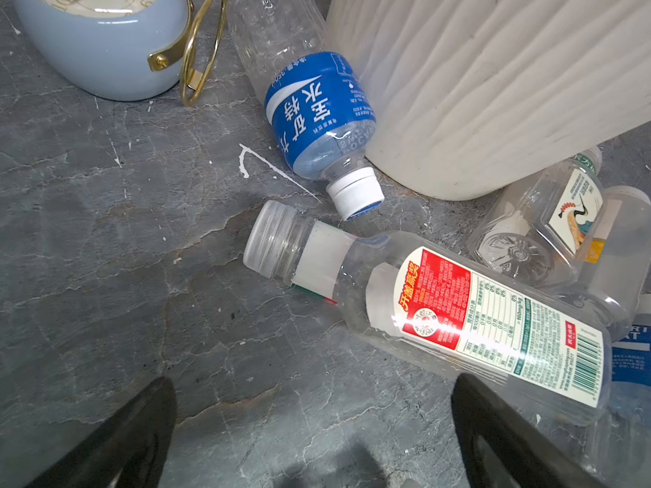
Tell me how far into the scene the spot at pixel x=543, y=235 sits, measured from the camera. Approximately 20.0cm.
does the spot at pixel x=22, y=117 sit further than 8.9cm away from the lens Yes.
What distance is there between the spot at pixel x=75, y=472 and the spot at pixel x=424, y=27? Approximately 19.8cm.
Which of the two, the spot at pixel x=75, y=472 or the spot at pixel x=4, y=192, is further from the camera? The spot at pixel x=4, y=192.
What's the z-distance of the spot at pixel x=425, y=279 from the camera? Approximately 15.4cm.
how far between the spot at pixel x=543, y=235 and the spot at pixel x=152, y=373 Approximately 24.7cm.
